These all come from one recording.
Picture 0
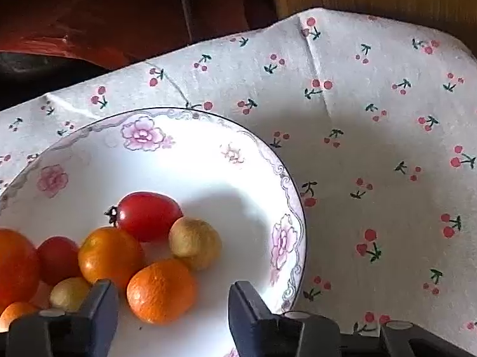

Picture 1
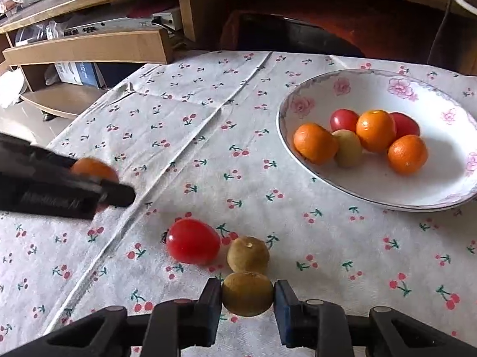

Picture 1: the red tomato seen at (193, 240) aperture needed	3.6cm.
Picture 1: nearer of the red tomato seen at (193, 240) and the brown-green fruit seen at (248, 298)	The brown-green fruit.
